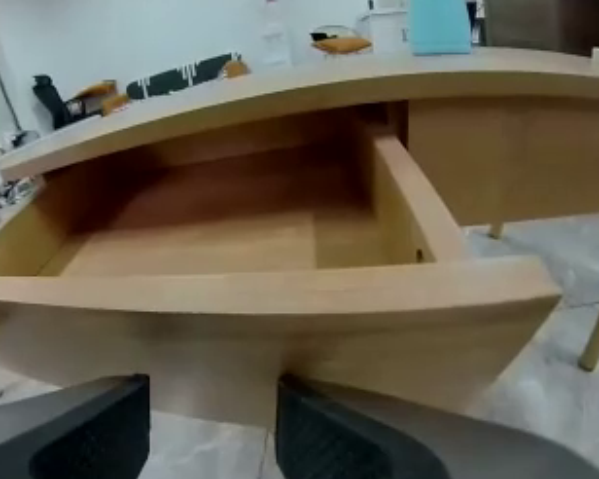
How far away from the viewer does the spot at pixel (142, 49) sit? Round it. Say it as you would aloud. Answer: Two hundred eighty-five centimetres.
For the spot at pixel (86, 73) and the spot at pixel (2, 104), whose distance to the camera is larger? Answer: The spot at pixel (86, 73).
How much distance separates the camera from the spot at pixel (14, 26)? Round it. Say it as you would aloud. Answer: One hundred eighty-nine centimetres.
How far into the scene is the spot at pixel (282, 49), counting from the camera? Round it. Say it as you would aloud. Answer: Two hundred seventy-eight centimetres.
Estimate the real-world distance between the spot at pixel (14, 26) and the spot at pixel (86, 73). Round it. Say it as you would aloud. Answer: One hundred thirteen centimetres.
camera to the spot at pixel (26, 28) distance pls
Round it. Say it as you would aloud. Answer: Two hundred six centimetres.
